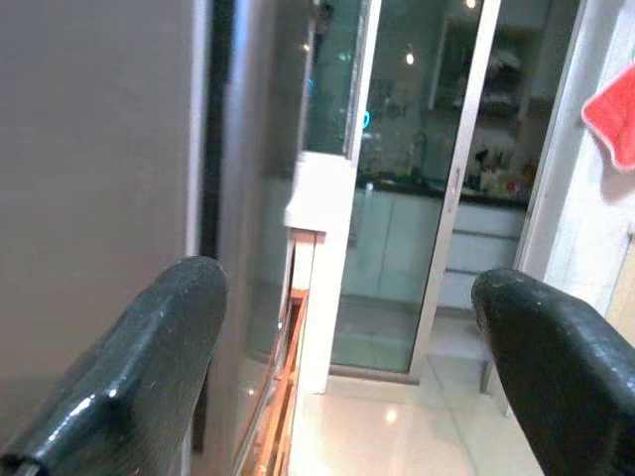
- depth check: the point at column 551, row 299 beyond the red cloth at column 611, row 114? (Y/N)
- N.
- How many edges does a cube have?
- 12
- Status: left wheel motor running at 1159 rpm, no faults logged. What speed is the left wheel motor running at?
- 1159 rpm
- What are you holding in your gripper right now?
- Nothing
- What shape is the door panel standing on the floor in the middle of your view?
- A tall rectangle
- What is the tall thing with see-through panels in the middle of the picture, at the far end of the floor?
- A glass sliding door
